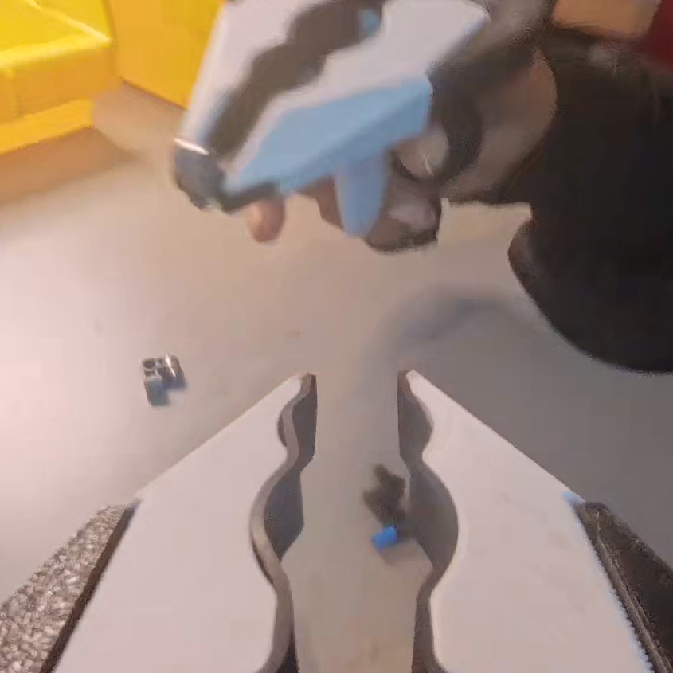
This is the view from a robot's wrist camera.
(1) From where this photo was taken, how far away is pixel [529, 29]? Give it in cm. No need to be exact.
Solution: 20 centimetres from the camera.
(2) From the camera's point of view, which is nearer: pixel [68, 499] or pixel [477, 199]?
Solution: Going with pixel [68, 499].
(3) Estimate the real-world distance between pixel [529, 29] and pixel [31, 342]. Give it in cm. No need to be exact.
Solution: Approximately 22 centimetres.
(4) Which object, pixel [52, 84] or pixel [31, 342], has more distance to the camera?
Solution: It would be pixel [52, 84].
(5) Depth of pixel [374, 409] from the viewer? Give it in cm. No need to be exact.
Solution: 27 centimetres.
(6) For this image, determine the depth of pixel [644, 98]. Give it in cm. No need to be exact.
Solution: Close to 30 centimetres.
